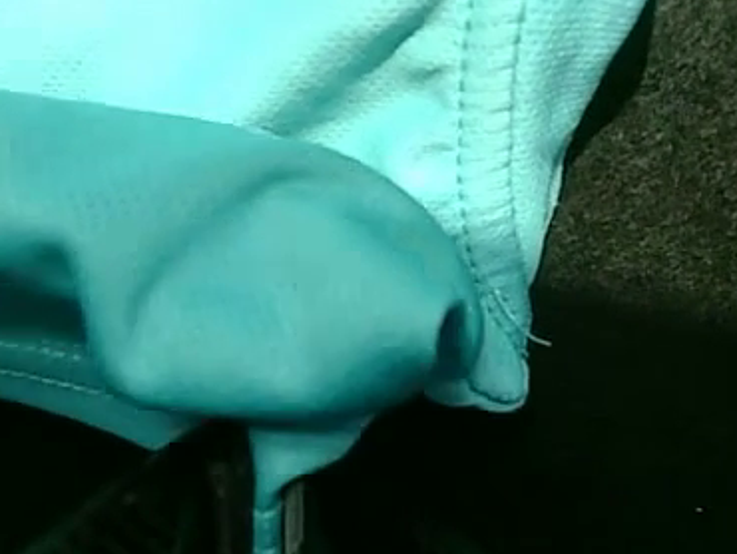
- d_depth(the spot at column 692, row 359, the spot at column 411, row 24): 4 cm
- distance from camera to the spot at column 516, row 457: 17 cm
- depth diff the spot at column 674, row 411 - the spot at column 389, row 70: 4 cm
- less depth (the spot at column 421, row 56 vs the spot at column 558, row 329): the spot at column 421, row 56
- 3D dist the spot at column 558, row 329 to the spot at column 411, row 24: 6 cm
